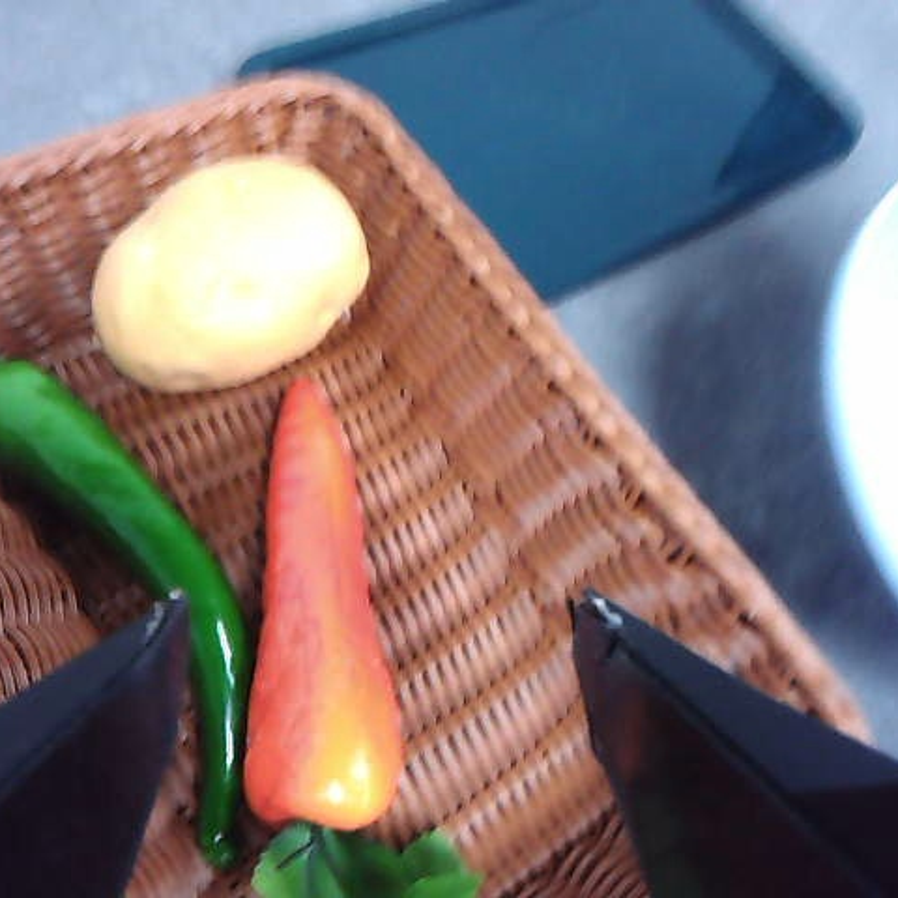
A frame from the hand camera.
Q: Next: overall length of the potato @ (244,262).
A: 9.1cm
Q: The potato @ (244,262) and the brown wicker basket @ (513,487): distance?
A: 11.3cm
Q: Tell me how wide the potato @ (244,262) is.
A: 6.4cm
